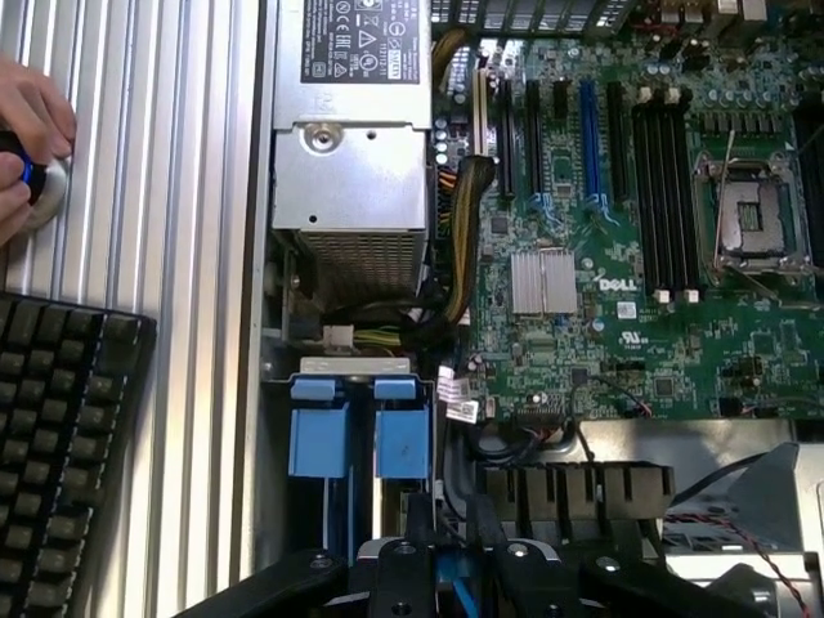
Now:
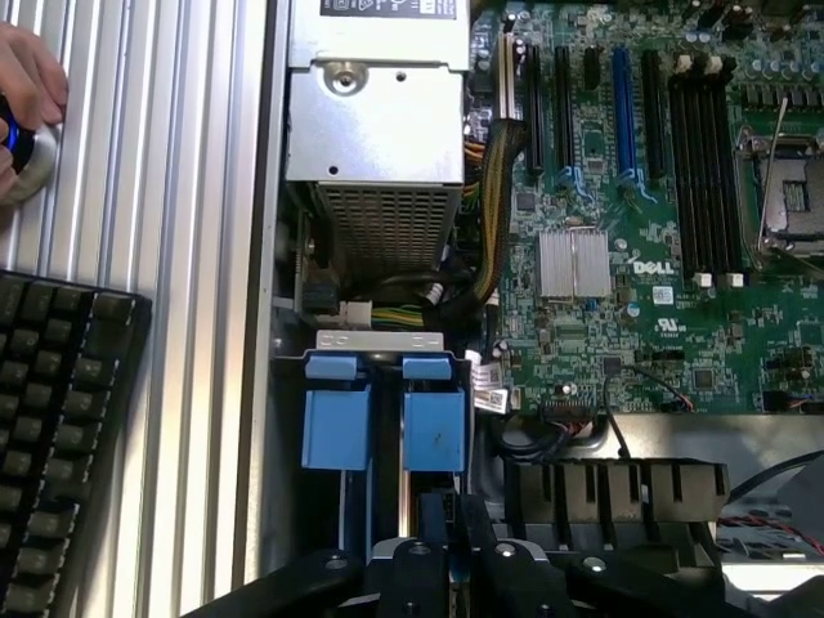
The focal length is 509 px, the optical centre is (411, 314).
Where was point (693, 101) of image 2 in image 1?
[655, 128]
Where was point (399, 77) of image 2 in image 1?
[370, 136]
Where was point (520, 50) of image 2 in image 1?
[493, 84]
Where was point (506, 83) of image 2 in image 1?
[480, 115]
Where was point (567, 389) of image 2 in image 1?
[537, 398]
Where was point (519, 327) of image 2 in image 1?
[494, 342]
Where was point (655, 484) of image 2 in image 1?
[608, 486]
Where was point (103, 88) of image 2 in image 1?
[108, 122]
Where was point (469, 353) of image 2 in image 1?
[442, 369]
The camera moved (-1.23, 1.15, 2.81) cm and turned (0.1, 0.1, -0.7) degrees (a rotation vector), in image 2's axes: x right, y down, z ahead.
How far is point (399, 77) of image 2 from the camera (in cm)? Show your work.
In image 1: (370, 136)
Lens distortion: small
Corrected for the turn = (370, 136) rotated by (-0.1, -0.1, 0.7) degrees = (371, 136)
Disparity in y = 136 - 77 = 59 px
Pixels from centre = 136 - 314 = -178 px
Depth = (focal length * move down - pixels from centre * move ahead) / disparity = (509 * 1.15 - (-178) * 2.81) / 59 = (585.35 - (-500.18)) / 59 = 1085.53 / 59 = 18.4 cm
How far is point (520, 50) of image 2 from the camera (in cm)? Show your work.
In image 1: (493, 84)
Lens distortion: small
Corrected for the turn = (493, 84) rotated by (-0.1, -0.1, 0.7) degrees = (495, 86)
Disparity in y = 86 - 50 = 36 px
Pixels from centre = 86 - 314 = -228 px
Depth = (focal length * move down - pixels from centre * move ahead) / disparity = (509 * 1.15 - (-228) * 2.81) / 36 = (585.35 - (-640.68)) / 36 = 1226.03 / 36 = 34.1 cm
